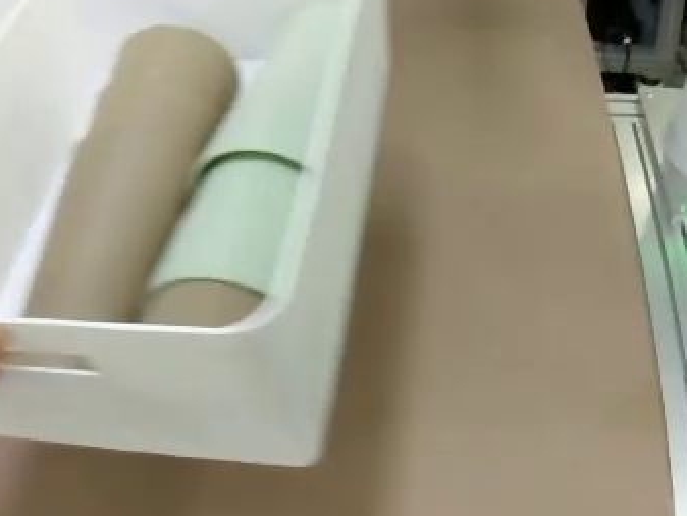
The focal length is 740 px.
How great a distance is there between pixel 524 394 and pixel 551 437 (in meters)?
0.040

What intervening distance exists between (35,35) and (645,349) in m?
0.501

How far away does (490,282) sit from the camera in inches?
23.56

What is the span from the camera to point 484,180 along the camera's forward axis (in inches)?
26.55

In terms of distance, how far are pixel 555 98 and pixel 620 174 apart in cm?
12.1

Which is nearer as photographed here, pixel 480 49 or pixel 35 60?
pixel 35 60

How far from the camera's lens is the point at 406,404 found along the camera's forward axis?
1.759ft

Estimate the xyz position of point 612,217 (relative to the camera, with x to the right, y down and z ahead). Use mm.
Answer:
(239, -40, 629)

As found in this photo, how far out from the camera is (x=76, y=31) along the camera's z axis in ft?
1.647

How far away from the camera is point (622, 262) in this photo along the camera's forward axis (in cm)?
59.7

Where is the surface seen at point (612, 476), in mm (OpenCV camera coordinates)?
(190, 148, 479)

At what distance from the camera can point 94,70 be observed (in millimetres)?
517

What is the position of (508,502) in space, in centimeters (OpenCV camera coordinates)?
(11.4, 16.5, 47.8)

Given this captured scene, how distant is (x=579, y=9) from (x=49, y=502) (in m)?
0.788

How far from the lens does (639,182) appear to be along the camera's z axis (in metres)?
0.839

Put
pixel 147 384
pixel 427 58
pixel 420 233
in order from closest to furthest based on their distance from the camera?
1. pixel 147 384
2. pixel 420 233
3. pixel 427 58

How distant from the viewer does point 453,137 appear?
715 millimetres

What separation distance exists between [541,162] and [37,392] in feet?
1.711

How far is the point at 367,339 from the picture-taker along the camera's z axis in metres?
0.577

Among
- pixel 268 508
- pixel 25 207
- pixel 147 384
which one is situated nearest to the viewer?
pixel 147 384

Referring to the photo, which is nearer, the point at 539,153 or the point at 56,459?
the point at 56,459

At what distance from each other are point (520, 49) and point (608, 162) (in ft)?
0.651
